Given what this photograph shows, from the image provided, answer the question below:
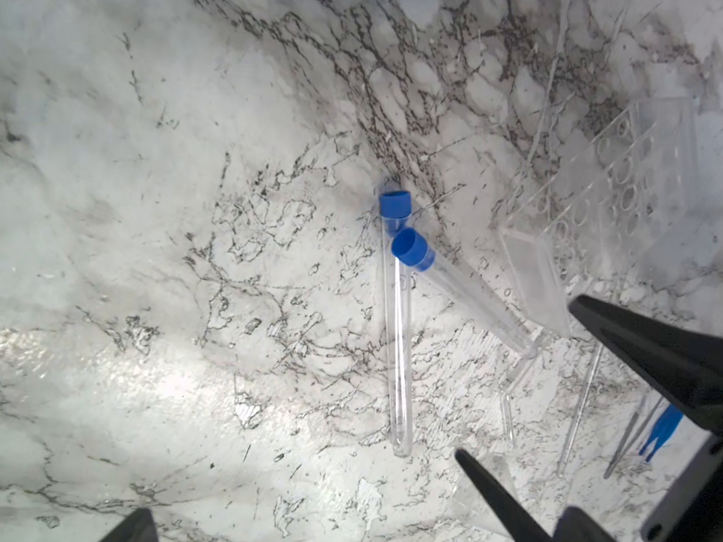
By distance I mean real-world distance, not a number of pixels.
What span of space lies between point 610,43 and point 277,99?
210 mm

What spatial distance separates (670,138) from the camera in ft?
1.04

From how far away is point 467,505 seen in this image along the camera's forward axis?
0.34 m

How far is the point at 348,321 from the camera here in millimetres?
234

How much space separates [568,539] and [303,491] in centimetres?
19.8

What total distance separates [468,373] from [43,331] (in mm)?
241

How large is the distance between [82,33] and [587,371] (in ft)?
1.28

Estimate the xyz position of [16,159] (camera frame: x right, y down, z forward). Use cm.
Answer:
(-12.2, -3.6, 14.9)

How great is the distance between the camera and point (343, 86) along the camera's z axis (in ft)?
0.65

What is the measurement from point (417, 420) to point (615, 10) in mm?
263

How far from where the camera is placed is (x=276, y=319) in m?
0.21

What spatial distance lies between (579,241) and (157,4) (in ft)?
0.92

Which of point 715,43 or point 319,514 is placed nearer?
point 319,514

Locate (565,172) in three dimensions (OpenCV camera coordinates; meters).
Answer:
(0.131, -0.058, 0.278)

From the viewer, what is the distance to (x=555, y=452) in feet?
1.23

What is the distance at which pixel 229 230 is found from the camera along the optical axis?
19.0 centimetres

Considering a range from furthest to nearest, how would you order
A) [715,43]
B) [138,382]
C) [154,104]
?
1. [715,43]
2. [138,382]
3. [154,104]

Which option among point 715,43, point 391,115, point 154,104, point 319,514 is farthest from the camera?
point 715,43

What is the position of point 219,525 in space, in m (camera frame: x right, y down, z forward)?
(-0.080, 0.135, 0.230)

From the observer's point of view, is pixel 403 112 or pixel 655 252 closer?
pixel 403 112

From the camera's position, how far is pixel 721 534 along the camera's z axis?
149 mm

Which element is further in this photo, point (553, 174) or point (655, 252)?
point (655, 252)

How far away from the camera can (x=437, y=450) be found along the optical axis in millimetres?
299
